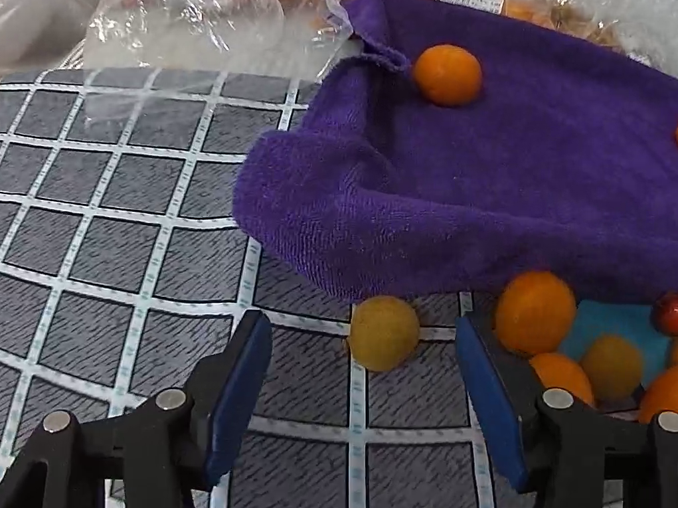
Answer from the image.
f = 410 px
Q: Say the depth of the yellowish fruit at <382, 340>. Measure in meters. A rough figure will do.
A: Roughly 0.13 m.
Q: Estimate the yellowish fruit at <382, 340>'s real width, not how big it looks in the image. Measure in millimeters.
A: Looks like 23 mm.
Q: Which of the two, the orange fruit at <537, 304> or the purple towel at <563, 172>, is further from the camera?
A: The more distant is the purple towel.
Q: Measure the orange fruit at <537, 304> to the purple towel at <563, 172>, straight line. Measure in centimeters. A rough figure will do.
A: Roughly 11 cm in a straight line.
